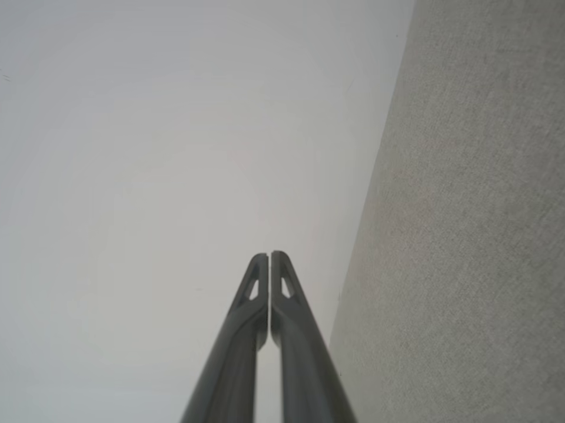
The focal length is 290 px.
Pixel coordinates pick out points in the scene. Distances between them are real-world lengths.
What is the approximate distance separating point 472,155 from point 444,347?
14.0cm

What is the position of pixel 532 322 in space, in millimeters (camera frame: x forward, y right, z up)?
(154, 129, -57)

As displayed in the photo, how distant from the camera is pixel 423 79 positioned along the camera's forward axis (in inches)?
10.79

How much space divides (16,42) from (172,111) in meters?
0.247

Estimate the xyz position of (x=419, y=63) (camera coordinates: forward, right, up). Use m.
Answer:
(0.281, 0.130, 0.141)

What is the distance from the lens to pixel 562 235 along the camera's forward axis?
141 millimetres

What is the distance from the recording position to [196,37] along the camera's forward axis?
17.02 inches

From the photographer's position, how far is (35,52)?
407mm

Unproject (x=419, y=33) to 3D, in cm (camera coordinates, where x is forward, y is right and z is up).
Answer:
(28.7, 13.4, 17.4)

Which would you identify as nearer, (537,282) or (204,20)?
(537,282)

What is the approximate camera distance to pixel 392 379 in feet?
0.983

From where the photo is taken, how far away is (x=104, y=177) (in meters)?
0.494

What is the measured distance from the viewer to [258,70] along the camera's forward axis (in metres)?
0.458

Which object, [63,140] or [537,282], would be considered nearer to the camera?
[537,282]

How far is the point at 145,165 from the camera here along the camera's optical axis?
1.628 ft

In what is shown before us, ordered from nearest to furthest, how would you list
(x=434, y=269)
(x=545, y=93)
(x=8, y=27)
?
(x=545, y=93)
(x=434, y=269)
(x=8, y=27)

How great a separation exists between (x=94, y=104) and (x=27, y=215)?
251mm

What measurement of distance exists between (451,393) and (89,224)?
0.584m

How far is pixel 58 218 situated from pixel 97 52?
303 mm

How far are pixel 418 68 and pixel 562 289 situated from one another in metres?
0.225

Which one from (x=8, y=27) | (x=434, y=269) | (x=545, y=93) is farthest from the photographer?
(x=8, y=27)

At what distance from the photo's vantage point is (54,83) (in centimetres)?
42.7

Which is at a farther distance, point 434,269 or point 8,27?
point 8,27
